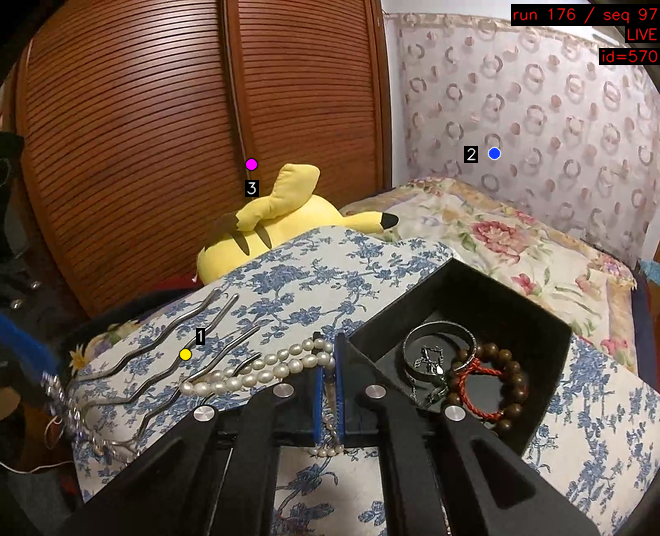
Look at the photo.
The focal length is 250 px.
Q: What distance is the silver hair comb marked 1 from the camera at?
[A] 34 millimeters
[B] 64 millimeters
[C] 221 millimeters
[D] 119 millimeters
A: C
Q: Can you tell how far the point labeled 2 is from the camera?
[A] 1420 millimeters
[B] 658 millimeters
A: A
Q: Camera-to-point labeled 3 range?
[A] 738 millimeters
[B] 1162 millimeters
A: A
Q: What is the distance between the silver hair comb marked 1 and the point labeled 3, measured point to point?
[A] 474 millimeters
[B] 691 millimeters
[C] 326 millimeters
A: B
